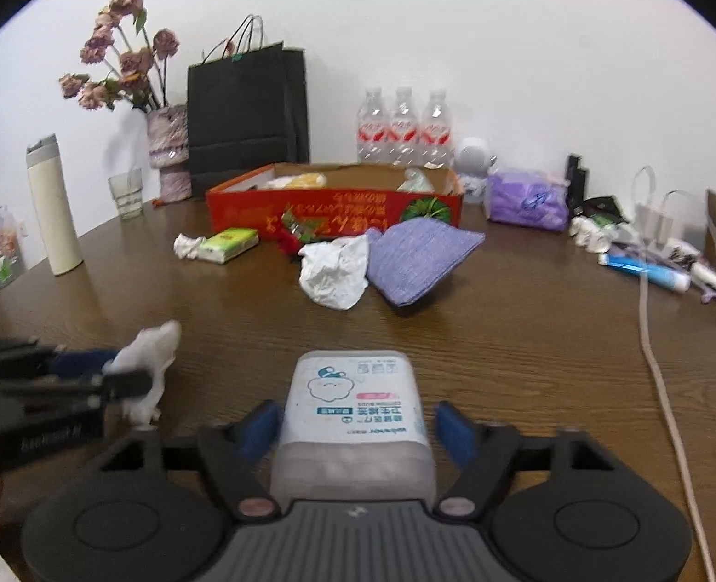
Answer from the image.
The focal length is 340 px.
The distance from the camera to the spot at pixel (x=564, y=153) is 59 cm.
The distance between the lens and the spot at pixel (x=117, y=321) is 27 cm.
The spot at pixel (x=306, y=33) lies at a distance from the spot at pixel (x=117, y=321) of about 68 cm.
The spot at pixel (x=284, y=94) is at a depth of 56 cm.
